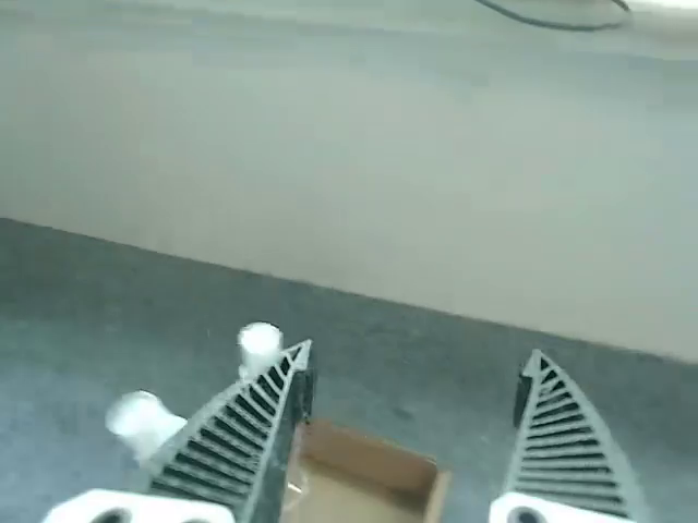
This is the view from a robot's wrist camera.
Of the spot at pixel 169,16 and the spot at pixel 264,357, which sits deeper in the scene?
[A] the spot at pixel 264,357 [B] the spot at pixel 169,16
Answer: B
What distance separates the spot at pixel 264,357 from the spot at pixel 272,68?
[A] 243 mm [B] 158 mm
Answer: A
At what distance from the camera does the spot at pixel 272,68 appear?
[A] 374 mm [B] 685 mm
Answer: A
